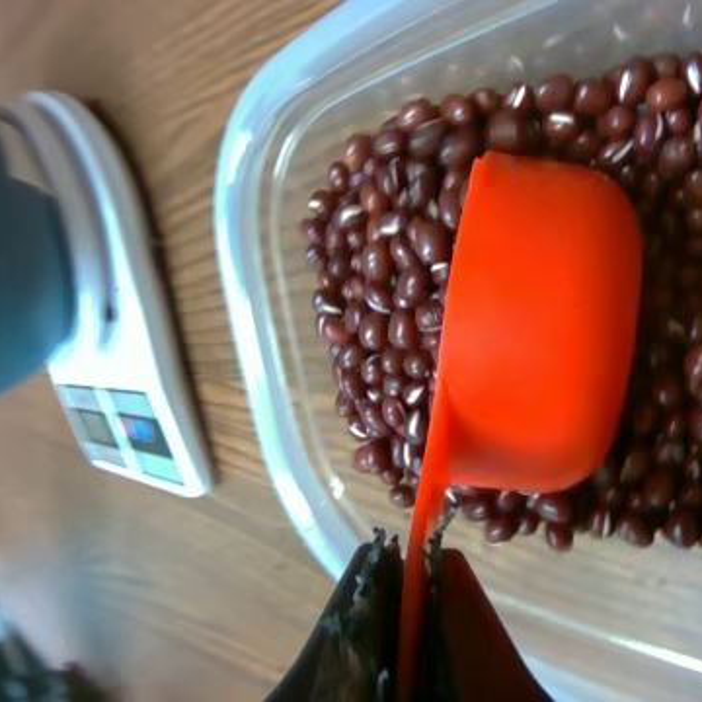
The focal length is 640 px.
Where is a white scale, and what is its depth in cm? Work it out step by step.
Pixel: (114, 367)
Endpoints: (42, 92), (148, 483)
Size in pixels = √((148 − 42)² + (483 − 92)²) = 405 px
Actual size ≈ 21.3 cm
Depth = focal length × actual size / size in pixels = 640 × 21.3 / 405 = 33.7 cm
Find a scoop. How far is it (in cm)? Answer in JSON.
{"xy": [543, 293], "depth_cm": 9.6}
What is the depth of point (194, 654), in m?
0.43
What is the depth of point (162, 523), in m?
0.41
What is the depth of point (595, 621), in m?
0.19
